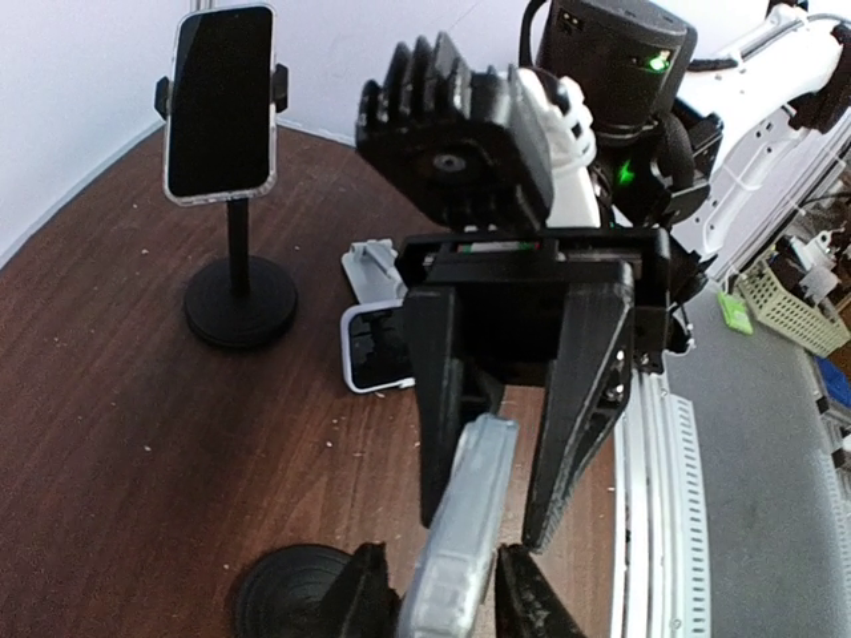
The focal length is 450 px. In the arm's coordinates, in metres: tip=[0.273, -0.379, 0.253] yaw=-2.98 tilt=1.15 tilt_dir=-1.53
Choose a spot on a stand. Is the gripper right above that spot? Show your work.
Stand: pixel (241, 302)
Spot straight below the gripper: (442, 564)
Gap right in the picture ≈ -0.133 m
Gap up in the picture ≈ 0.251 m
Picture right, in the arm's axes = (cos(yaw), sin(yaw)) = (cos(-2.98), sin(-2.98)) = (-0.987, -0.161)
Picture up, in the arm's axes = (-sin(yaw), cos(yaw)) = (0.161, -0.987)
Move = gap right · picture right + gap up · picture up = -0.133 · (-0.987, -0.161) + 0.251 · (0.161, -0.987) = (0.172, -0.226) m
New position = tip + move = (0.273, -0.379) + (0.172, -0.226) = (0.445, -0.605) m
Length of the move = √(0.172² + (-0.226)²) = 0.284 m
Lined up (within 0.02 m)? 0.284 ≥ 0.02, so no
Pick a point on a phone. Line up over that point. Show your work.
Phone: pixel (220, 125)
Spot straight below the gripper: (442, 564)
Gap right in the picture ≈ -0.140 m
Gap up in the picture ≈ 0.240 m
Picture right, in the arm's axes = (cos(yaw), sin(yaw)) = (cos(-2.98), sin(-2.98)) = (-0.987, -0.161)
Picture up, in the arm's axes = (-sin(yaw), cos(yaw)) = (0.161, -0.987)
Move = gap right · picture right + gap up · picture up = -0.140 · (-0.987, -0.161) + 0.240 · (0.161, -0.987) = (0.177, -0.214) m
New position = tip + move = (0.273, -0.379) + (0.177, -0.214) = (0.450, -0.593) m
Length of the move = √(0.177² + (-0.214)²) = 0.278 m
Lined up to begin with (within 0.02 m)? 0.278 ≥ 0.02, so no
